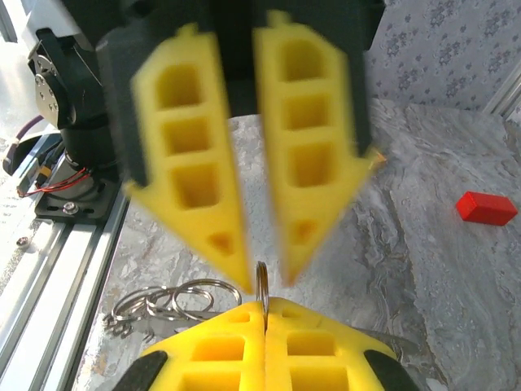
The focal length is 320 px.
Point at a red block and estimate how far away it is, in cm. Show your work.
Location: (483, 208)
Opposite edges: (484, 223), (488, 194)
Size in the image = √((488 - 484)² + (223 - 194)²) = 29 px
Physical size ≈ 3.9 cm
Depth = focal length · physical size / size in the image = 320 · 3.9 / 29 = 43.0 cm
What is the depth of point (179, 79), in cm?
7.9
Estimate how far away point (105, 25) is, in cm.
8.8
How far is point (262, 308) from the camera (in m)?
0.085
